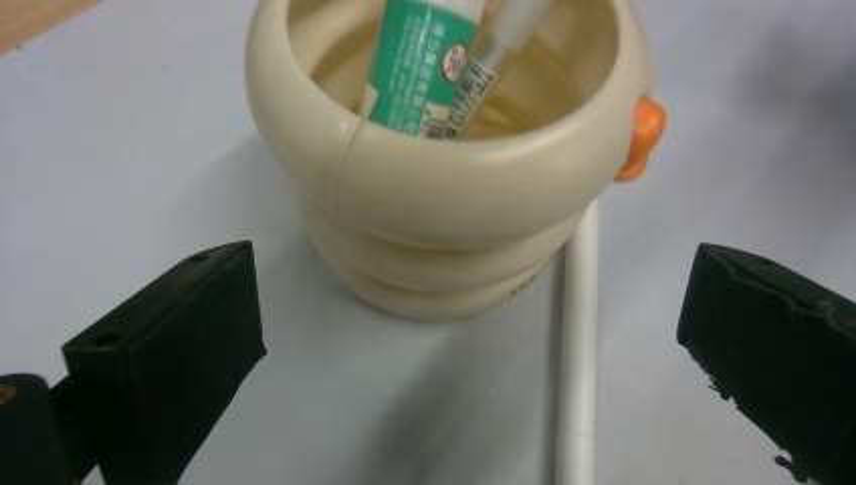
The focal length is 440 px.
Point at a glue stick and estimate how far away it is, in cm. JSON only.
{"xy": [429, 27], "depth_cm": 10.8}
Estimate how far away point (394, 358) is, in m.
0.166
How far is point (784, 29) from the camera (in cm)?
24.9
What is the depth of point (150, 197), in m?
0.189
